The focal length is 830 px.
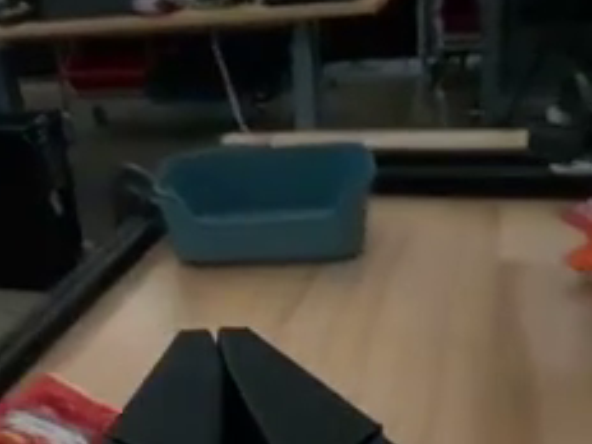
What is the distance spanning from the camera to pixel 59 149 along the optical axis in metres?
2.556

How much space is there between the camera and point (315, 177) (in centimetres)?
65.6

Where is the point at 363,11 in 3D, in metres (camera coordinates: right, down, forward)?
(0.172, -0.575, 2.340)

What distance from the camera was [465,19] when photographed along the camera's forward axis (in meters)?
3.692

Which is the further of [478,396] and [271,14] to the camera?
[271,14]

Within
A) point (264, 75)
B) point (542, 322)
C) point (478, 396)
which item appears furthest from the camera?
point (264, 75)

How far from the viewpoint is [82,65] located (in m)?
3.504

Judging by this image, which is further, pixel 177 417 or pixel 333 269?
pixel 333 269

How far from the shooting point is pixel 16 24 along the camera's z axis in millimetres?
2829

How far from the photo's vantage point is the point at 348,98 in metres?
3.717

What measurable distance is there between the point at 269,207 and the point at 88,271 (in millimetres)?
166

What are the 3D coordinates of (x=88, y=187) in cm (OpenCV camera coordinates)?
(-81.9, -13.6, 317.2)

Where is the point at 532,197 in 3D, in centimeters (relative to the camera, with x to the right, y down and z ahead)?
(17.5, -1.8, 68.2)

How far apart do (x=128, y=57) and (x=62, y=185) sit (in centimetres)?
102.9

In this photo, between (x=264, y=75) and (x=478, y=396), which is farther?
(x=264, y=75)

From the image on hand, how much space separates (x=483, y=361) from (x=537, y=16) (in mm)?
2791

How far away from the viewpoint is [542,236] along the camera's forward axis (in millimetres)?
615

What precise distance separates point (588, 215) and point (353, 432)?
580 millimetres

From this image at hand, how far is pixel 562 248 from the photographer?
0.596m

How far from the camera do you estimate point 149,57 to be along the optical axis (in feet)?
10.089

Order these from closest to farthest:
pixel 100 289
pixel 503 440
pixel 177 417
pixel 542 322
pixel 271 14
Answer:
pixel 177 417
pixel 503 440
pixel 542 322
pixel 100 289
pixel 271 14

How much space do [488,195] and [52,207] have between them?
6.653 feet

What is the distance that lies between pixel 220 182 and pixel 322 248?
11.9 cm
